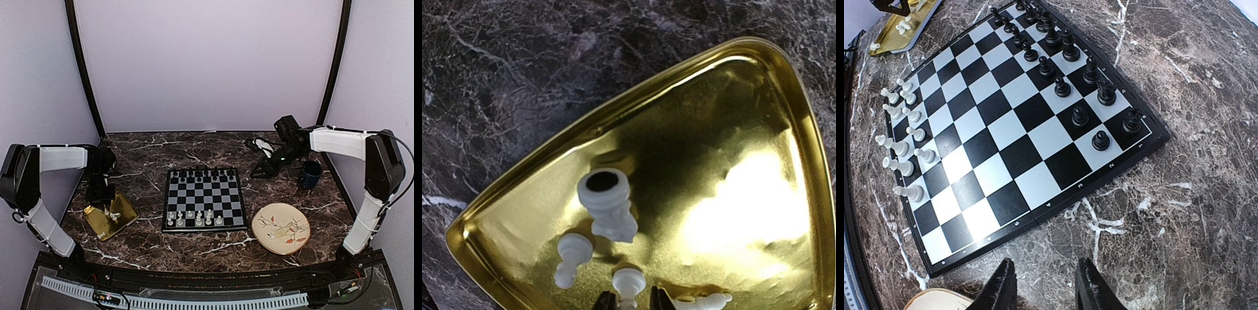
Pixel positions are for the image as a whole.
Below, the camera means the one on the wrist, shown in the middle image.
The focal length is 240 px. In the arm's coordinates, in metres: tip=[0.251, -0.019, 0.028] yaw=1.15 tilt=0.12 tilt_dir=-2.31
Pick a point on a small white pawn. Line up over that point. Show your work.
Small white pawn: at (628, 283)
Spot straight below the gripper: (636, 276)
Gap right in the image ~ -0.003 m
Gap up in the image ~ -0.003 m
Image right, in the arm's axes = (cos(yaw), sin(yaw)) = (cos(1.15), sin(1.15)) = (0.408, 0.913)
Image up, in the arm's axes = (-sin(yaw), cos(yaw)) = (-0.913, 0.408)
Move = gap right * image right + gap up * image up = -0.003 * (0.408, 0.913) + (-0.003) * (-0.913, 0.408) = (0.002, -0.004) m
Target = tip + move = (0.251, -0.019) + (0.002, -0.004) = (0.253, -0.023) m
Length of the move = sqrt(0.002**2 + (-0.004)**2) = 0.004 m
Lined up before the move (within 0.02 m)? 0.004 < 0.02, so yes
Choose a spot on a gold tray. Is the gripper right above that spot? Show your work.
Gold tray: at (804, 141)
Spot straight below the gripper: (636, 276)
Gap right in the image ~ 0.060 m
Gap up in the image ~ 0.066 m
Image right, in the arm's axes = (cos(yaw), sin(yaw)) = (cos(1.15), sin(1.15)) = (0.408, 0.913)
Image up, in the arm's axes = (-sin(yaw), cos(yaw)) = (-0.913, 0.408)
Move = gap right * image right + gap up * image up = 0.060 * (0.408, 0.913) + 0.066 * (-0.913, 0.408) = (-0.036, 0.082) m
Target = tip + move = (0.251, -0.019) + (-0.036, 0.082) = (0.215, 0.063) m
Length of the move = sqrt((-0.036)**2 + 0.082**2) = 0.090 m
Lined up (within 0.02 m)? 0.090 >= 0.02, so no
